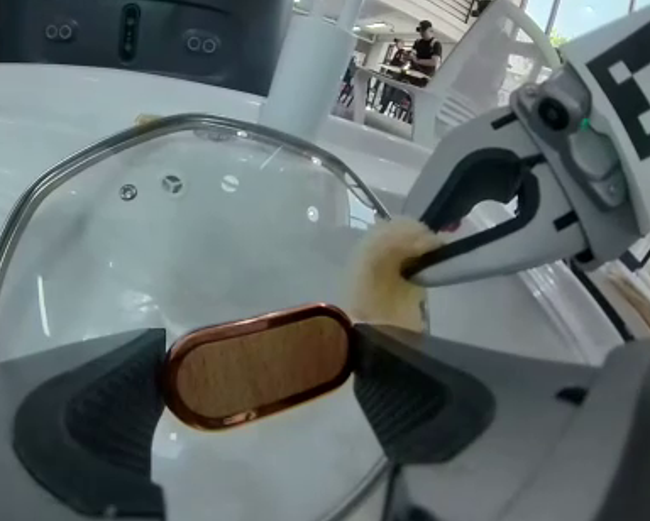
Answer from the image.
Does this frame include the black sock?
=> No.
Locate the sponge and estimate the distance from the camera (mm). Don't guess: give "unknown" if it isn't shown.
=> (386, 263), 141 mm
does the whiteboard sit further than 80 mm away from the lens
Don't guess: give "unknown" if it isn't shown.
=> unknown
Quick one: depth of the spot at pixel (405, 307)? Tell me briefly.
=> Estimated at 161 mm.
